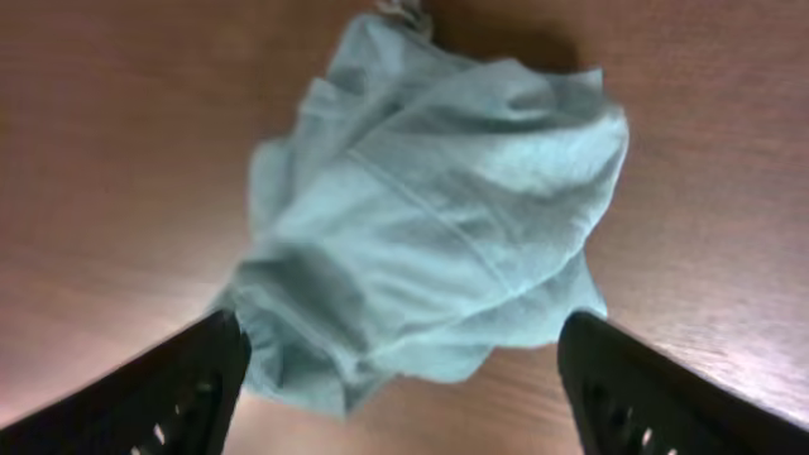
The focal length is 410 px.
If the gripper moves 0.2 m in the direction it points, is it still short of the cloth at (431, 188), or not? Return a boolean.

false

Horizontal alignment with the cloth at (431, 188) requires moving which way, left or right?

right

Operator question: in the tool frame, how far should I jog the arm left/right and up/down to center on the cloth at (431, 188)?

0.011 m right and 0.022 m up

